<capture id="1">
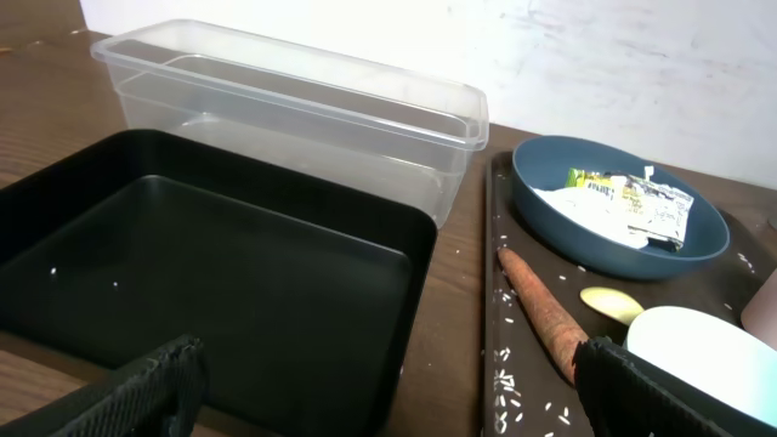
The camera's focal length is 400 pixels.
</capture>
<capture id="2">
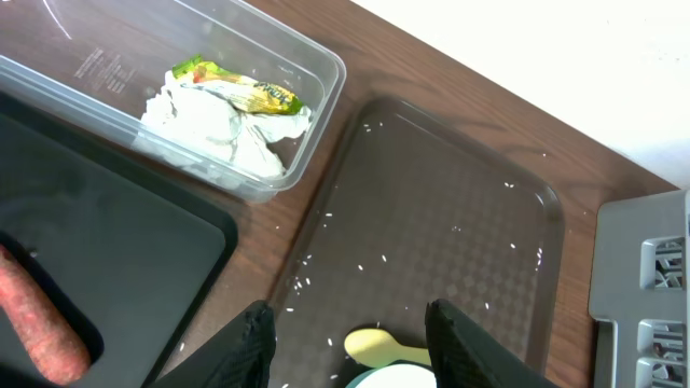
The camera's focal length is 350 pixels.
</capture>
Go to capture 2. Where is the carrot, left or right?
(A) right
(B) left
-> B
